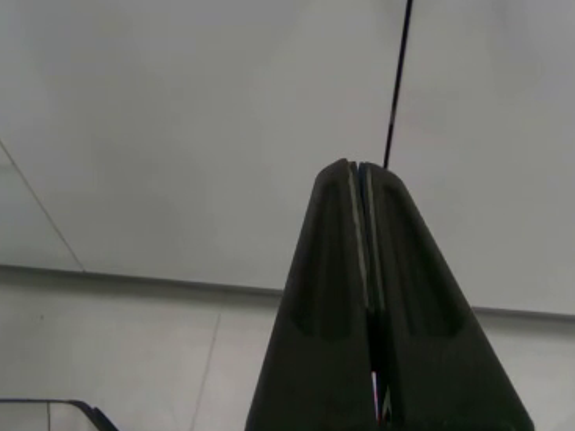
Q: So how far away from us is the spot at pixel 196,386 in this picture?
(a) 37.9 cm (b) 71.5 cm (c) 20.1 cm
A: b
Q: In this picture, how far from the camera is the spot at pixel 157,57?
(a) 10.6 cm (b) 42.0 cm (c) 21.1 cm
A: b
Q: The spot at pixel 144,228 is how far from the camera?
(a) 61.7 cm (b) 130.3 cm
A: a
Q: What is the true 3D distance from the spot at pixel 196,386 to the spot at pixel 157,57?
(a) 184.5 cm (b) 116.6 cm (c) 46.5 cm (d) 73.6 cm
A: c
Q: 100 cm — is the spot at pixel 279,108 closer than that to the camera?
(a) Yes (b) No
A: a
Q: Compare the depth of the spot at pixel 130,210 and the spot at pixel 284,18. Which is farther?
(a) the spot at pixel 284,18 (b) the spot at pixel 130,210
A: b
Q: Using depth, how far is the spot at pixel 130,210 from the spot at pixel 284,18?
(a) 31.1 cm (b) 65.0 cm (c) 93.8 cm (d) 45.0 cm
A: a
